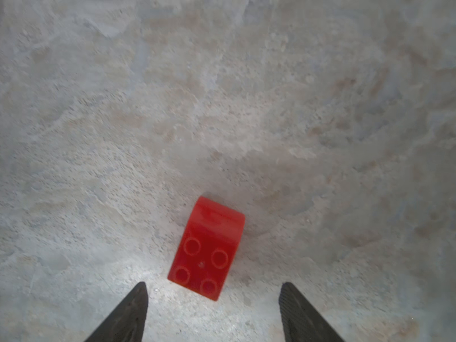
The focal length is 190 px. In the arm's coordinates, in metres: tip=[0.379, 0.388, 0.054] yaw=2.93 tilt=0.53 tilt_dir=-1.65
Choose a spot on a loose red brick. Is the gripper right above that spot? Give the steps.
Loose red brick: pixel (206, 248)
Where the gripper would land: (217, 279)
Error right in the picture ≈ -0.007 m
Error up in the picture ≈ 0.016 m
Picture right, in the arm's axes = (cos(yaw), sin(yaw)) = (cos(2.93), sin(2.93)) = (-0.978, 0.210)
Picture up, in the arm's axes = (-sin(yaw), cos(yaw)) = (-0.210, -0.978)
Move = error right * picture right + error up * picture up = -0.007 * (-0.978, 0.210) + 0.016 * (-0.210, -0.978) = (0.003, -0.017) m
New position = tip + move = (0.379, 0.388) + (0.003, -0.017) = (0.382, 0.371) m
Distance to move = sqrt(0.003^2 + (-0.017)^2) = 0.017 m
Lined up (within 0.02 m)? 0.017 < 0.02, so yes
